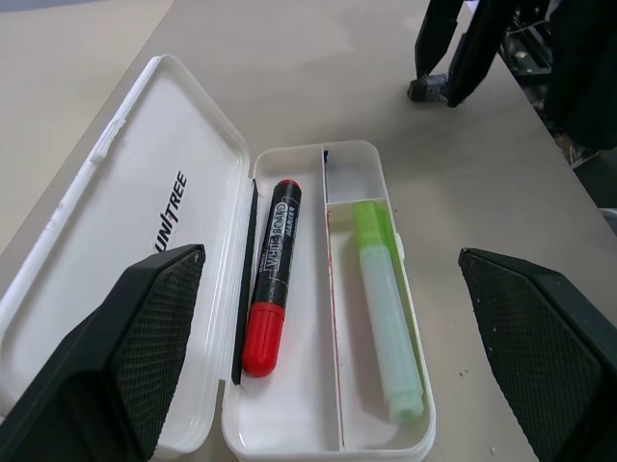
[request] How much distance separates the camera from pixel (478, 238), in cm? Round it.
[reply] It's 22 centimetres away.
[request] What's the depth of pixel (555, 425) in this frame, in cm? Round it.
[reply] I'd estimate 6 centimetres.
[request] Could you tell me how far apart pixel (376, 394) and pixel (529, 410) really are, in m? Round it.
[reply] Best guess: 0.10 metres.
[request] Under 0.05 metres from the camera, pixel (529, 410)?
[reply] no
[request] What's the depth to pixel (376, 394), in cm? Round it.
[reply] The depth is 17 centimetres.
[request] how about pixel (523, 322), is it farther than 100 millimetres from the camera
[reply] no
